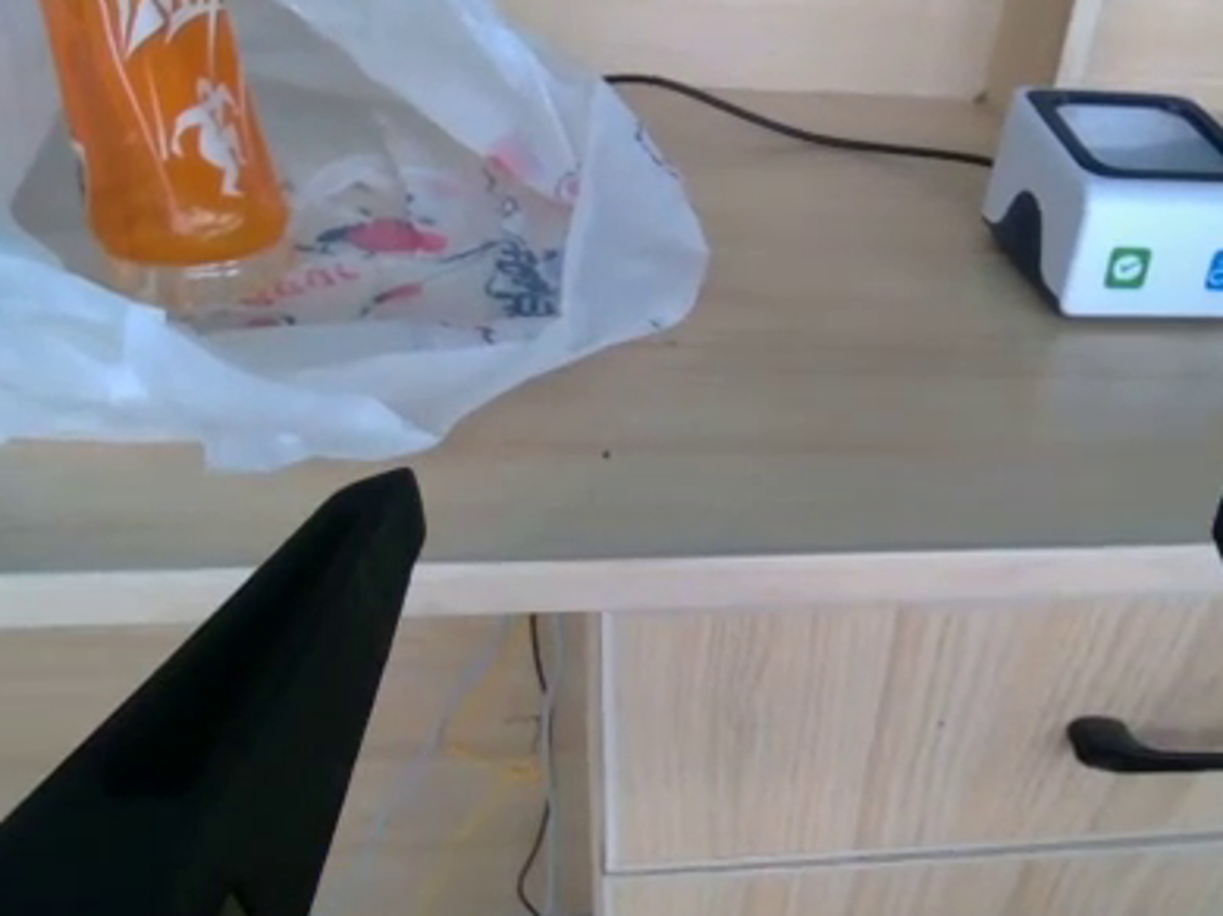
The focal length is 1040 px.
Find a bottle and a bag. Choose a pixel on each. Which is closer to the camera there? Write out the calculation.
Bottle: pixel (183, 196), depth ≈ 36.6 cm
Bag: pixel (497, 239), depth ≈ 44.2 cm
Compare the depths: 36.6 < 44.2
Closer to the camera: bottle
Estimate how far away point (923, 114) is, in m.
0.663
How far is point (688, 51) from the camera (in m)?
0.661
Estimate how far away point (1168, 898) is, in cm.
43.1
